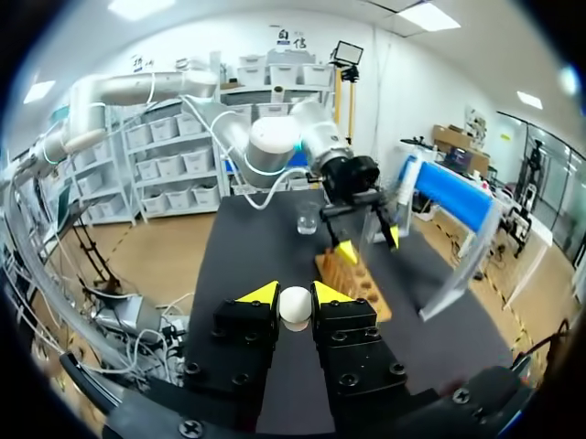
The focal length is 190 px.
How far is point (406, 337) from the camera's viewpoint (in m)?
0.28

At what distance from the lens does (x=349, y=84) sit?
200.6 cm

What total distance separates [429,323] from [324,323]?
1.300 ft

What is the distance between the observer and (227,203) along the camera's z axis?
2.513 ft

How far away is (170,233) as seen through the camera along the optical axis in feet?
5.90

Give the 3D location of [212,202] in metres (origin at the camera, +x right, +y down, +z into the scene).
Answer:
(-0.934, -0.124, 2.007)

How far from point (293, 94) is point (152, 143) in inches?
63.71

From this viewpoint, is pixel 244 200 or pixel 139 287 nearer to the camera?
pixel 244 200

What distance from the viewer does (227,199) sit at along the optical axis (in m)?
0.79

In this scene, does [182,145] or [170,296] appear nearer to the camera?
[170,296]

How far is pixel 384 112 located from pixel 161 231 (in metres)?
3.30

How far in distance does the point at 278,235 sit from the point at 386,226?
13.45 inches

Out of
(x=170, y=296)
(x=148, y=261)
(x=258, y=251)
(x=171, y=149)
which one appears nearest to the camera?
(x=258, y=251)

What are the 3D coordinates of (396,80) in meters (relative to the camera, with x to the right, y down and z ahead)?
(1.459, -1.956, 2.063)

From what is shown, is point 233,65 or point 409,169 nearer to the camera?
point 409,169

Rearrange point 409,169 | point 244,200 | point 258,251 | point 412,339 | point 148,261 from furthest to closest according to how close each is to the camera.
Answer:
point 148,261 → point 244,200 → point 258,251 → point 409,169 → point 412,339

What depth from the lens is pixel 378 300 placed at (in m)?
0.28

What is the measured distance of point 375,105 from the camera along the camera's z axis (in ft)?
7.33

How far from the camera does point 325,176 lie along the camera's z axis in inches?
13.99

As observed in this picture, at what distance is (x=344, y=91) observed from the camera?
204.4cm

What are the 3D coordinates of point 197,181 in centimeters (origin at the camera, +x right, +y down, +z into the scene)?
(-121.7, -39.4, 212.1)

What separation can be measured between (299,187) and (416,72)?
2.68 meters

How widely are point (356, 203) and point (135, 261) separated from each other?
81.64 inches
